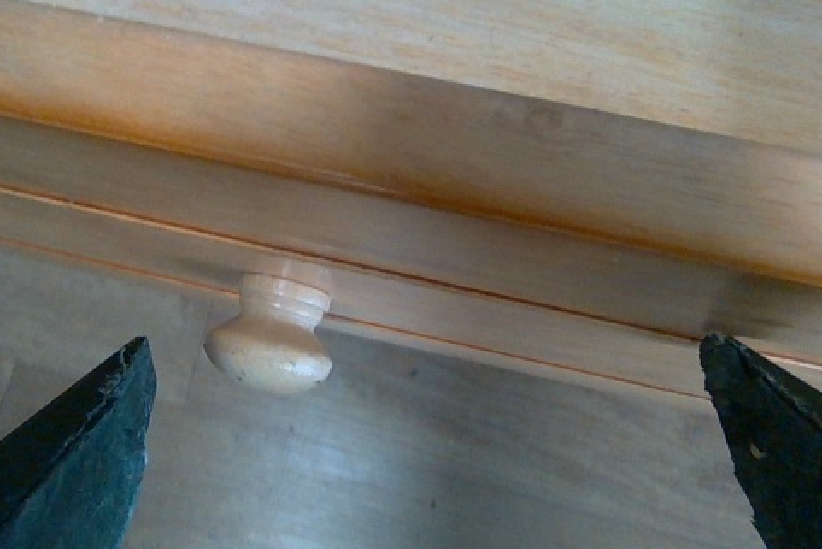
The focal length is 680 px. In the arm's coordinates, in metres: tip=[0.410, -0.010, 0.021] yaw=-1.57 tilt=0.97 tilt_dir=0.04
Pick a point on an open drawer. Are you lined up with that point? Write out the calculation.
Open drawer: pixel (535, 151)
Where the gripper would land if lowered straight down: (404, 486)
Offset right in the image ≈ 0.012 m
Offset up in the image ≈ 0.013 m
Image right, in the arm's axes = (cos(yaw), sin(yaw)) = (cos(-1.57), sin(-1.57)) = (0.001, -1.000)
Image up, in the arm's axes = (-sin(yaw), cos(yaw)) = (1.000, 0.001)
Move = offset right * image right + offset up * image up = 0.012 * (0.001, -1.000) + 0.013 * (1.000, 0.001) = (0.013, -0.012) m
Goal = tip + move = (0.410, -0.010) + (0.013, -0.012) = (0.423, -0.022) m
Distance to move = sqrt(0.013^2 + (-0.012)^2) = 0.018 m
Lined up (within 0.02 m)? 0.018 < 0.02, so yes
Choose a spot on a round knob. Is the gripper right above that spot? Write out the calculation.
Round knob: pixel (270, 337)
Where the gripper would land if lowered straight down: (404, 486)
Offset right in the image ≈ -0.024 m
Offset up in the image ≈ 0.005 m
Image right, in the arm's axes = (cos(yaw), sin(yaw)) = (cos(-1.57), sin(-1.57)) = (0.001, -1.000)
Image up, in the arm's axes = (-sin(yaw), cos(yaw)) = (1.000, 0.001)
Move = offset right * image right + offset up * image up = -0.024 * (0.001, -1.000) + 0.005 * (1.000, 0.001) = (0.005, 0.024) m
Goal = tip + move = (0.410, -0.010) + (0.005, 0.024) = (0.415, 0.014) m
Distance to move = sqrt(0.005^2 + 0.024^2) = 0.025 m
Lined up (within 0.02 m)? 0.025 >= 0.02, so no
